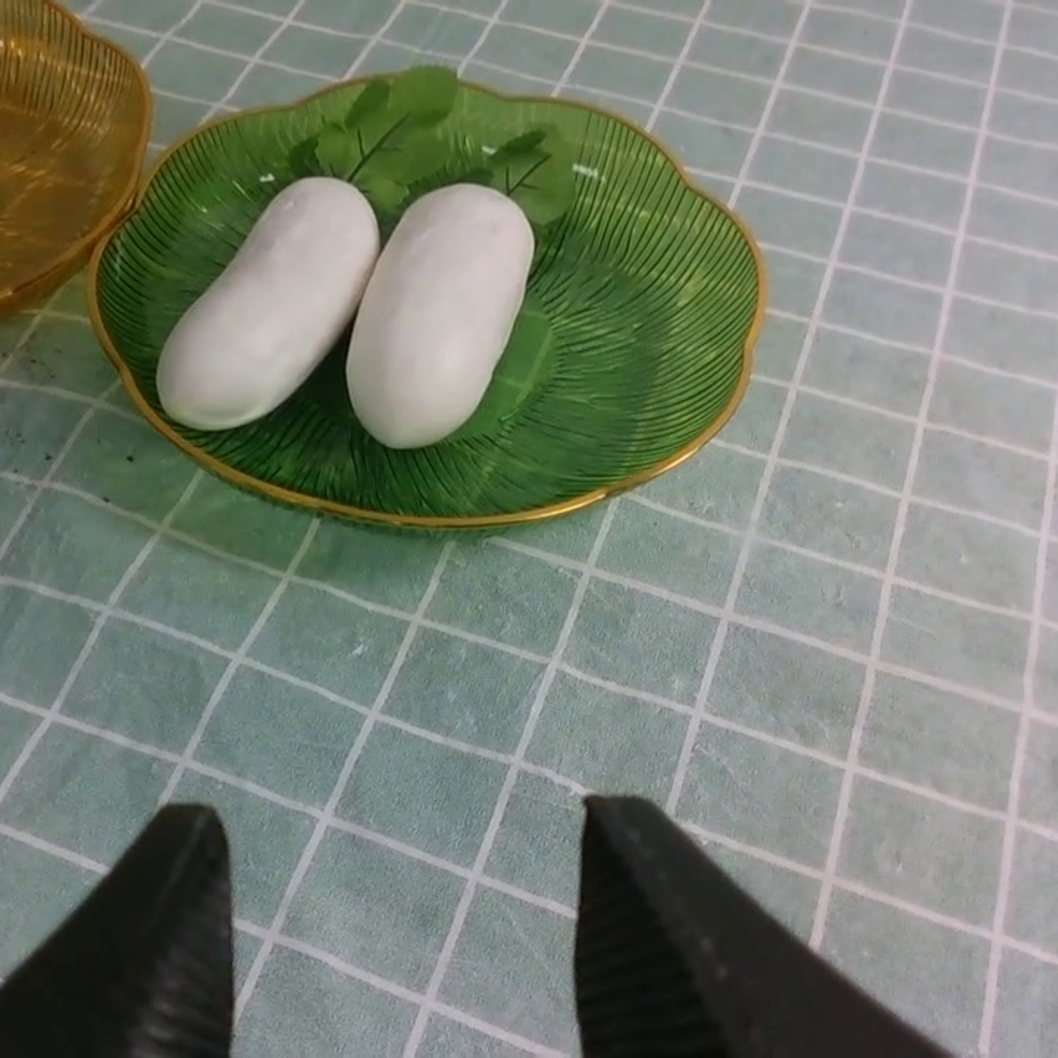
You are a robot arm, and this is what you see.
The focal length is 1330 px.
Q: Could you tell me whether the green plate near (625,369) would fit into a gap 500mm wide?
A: Yes
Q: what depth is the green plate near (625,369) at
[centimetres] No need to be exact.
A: 53
